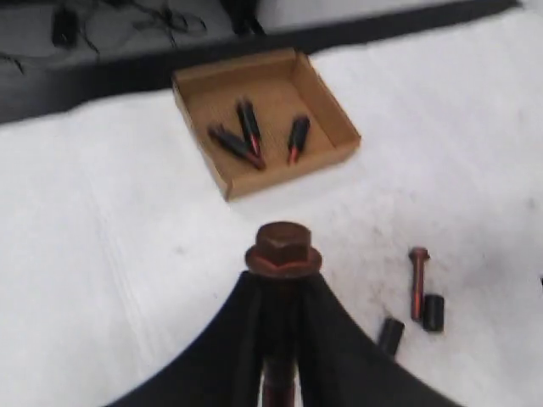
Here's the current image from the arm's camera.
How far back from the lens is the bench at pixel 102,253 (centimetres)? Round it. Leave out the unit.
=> 37
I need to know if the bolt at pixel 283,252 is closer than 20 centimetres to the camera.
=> Yes
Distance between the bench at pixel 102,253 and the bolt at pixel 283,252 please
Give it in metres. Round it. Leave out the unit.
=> 0.31
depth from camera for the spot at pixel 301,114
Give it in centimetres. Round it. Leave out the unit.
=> 51
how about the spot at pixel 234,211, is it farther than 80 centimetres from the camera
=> No
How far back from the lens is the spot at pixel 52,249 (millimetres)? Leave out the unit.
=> 364
